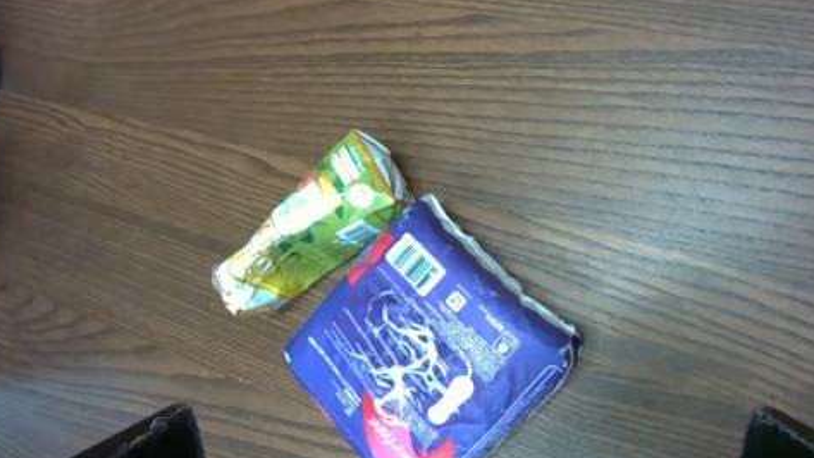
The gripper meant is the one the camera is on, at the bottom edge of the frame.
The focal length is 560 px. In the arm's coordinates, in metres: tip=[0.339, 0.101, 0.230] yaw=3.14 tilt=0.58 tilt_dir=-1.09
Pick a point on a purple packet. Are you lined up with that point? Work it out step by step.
Purple packet: pixel (429, 353)
Spot straight below the gripper: (592, 324)
Gap right in the image ≈ -0.078 m
Gap up in the image ≈ -0.012 m
Image right, in the arm's axes = (cos(yaw), sin(yaw)) = (cos(3.14), sin(3.14)) = (-1.000, 0.002)
Image up, in the arm's axes = (-sin(yaw), cos(yaw)) = (-0.002, -1.000)
Move = gap right · image right + gap up · image up = -0.078 · (-1.000, 0.002) + (-0.012) · (-0.002, -1.000) = (0.078, 0.012) m
New position = tip + move = (0.339, 0.101) + (0.078, 0.012) = (0.417, 0.113) m
Distance to move = √(0.078² + 0.012²) = 0.079 m
Lined up (within 0.02 m)? 0.079 ≥ 0.02, so no
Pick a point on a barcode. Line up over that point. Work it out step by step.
Barcode: pixel (410, 259)
Spot straight below the gripper: (592, 324)
Gap right in the image ≈ -0.090 m
Gap up in the image ≈ 0.038 m
Image right, in the arm's axes = (cos(yaw), sin(yaw)) = (cos(3.14), sin(3.14)) = (-1.000, 0.002)
Image up, in the arm's axes = (-sin(yaw), cos(yaw)) = (-0.002, -1.000)
Move = gap right · image right + gap up · image up = -0.090 · (-1.000, 0.002) + 0.038 · (-0.002, -1.000) = (0.090, -0.038) m
New position = tip + move = (0.339, 0.101) + (0.090, -0.038) = (0.429, 0.063) m
Distance to move = √(0.090² + (-0.038)²) = 0.098 m
Lined up already (within 0.02 m)? 0.098 ≥ 0.02, so no
